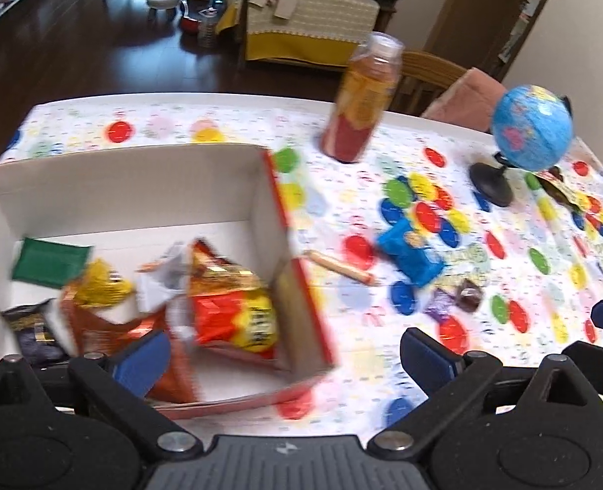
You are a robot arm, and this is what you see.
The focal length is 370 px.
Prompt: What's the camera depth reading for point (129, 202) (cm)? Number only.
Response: 33.2

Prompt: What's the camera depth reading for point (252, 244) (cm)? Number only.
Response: 39.2

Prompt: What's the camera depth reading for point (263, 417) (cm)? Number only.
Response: 29.2

